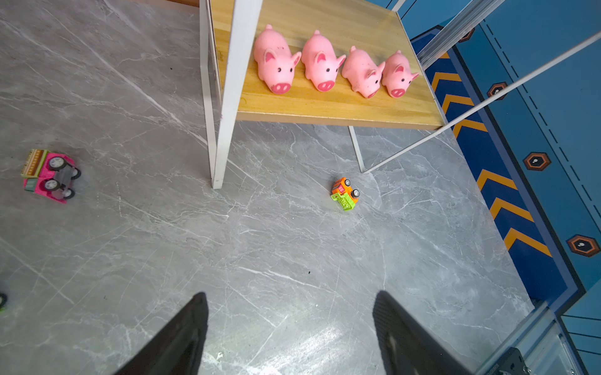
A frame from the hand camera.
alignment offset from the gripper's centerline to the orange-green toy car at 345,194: 0.092 metres to the right, 0.087 metres down
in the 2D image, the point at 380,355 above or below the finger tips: below
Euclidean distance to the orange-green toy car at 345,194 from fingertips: 0.279 metres
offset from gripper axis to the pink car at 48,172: 0.246 metres to the left, 0.001 metres up
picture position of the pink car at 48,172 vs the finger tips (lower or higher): higher
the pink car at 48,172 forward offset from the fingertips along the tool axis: 0.138 metres
